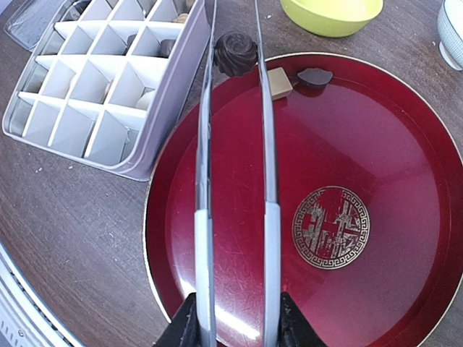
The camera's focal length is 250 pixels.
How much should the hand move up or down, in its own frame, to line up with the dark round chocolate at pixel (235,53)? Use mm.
Move the gripper 95mm up.
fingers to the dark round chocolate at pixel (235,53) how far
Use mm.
113mm.
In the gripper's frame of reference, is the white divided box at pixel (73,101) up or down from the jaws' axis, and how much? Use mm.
You'd move 73mm up.
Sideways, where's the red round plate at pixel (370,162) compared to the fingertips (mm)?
Looks like 118mm to the right.
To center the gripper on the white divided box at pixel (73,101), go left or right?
Confirmed: left.
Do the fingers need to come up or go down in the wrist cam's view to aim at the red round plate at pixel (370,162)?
The answer is up.
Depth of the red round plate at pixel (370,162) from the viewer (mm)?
Around 196mm.
